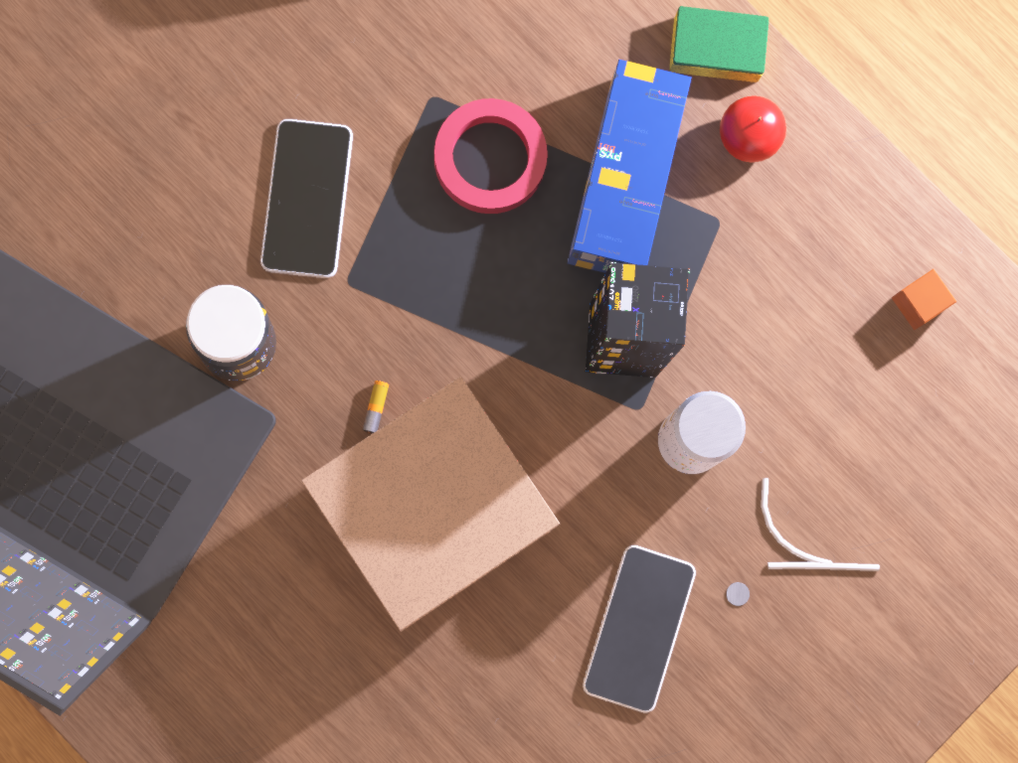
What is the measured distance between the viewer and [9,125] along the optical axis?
1832 millimetres

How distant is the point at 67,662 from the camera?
1623mm

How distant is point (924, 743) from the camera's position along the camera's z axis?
1792 mm

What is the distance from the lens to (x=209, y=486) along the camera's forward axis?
1.780m

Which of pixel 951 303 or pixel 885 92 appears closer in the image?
pixel 951 303

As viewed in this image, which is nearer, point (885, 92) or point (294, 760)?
point (294, 760)

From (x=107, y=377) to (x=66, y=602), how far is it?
0.737 feet

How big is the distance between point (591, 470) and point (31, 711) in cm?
114.5

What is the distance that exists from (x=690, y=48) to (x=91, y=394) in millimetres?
678

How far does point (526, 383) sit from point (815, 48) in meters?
1.180

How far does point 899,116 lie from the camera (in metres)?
2.783

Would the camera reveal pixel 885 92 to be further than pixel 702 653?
Yes

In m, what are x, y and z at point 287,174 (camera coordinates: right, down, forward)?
(-0.218, -0.204, 1.831)

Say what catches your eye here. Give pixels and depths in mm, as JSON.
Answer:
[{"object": "box", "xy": [430, 503], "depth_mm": 1710}]

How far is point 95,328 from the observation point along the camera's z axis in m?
1.796

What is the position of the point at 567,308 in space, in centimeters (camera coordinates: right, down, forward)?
(5.7, -7.2, 183.4)

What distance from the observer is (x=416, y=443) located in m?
1.717

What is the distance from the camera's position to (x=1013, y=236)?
276.6 cm
